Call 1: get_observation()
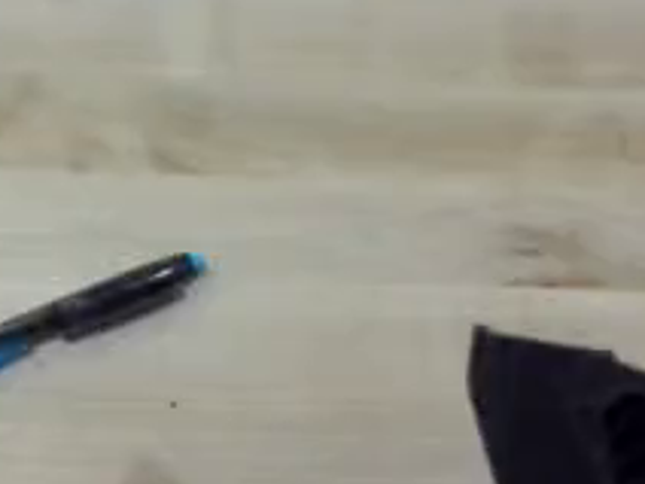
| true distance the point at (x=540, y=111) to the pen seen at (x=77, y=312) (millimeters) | 206 |
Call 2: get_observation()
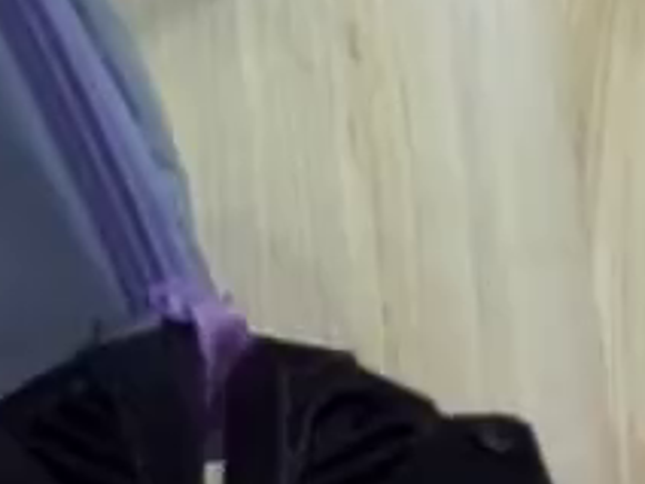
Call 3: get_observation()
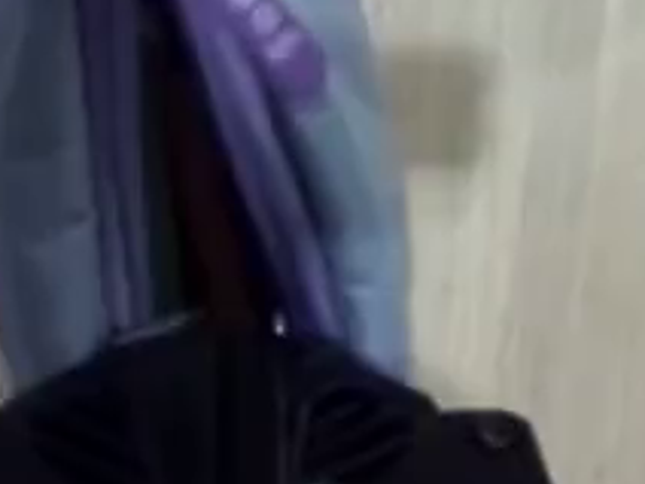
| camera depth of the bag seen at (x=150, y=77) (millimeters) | 190 |
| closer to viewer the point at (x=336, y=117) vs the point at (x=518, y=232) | point at (x=336, y=117) |
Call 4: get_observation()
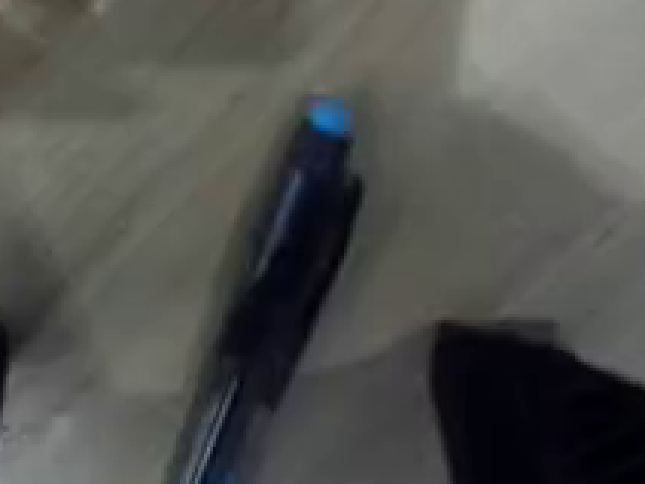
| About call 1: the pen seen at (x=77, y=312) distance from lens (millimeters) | 396 |
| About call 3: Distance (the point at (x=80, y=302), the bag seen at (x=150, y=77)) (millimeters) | 41 |
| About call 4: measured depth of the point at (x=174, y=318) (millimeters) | 200 |
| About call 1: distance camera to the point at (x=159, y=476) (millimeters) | 383 |
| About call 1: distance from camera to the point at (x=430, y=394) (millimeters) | 408 |
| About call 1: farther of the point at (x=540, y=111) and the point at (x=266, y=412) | point at (x=540, y=111) |
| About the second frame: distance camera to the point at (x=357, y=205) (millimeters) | 351 |
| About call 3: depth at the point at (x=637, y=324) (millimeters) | 307 |
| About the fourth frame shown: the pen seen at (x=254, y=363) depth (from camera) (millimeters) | 198 |
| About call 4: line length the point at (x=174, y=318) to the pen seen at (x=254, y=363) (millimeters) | 17 |
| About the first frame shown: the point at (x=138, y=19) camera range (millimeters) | 466 |
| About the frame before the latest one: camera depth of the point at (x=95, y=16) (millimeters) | 188 |
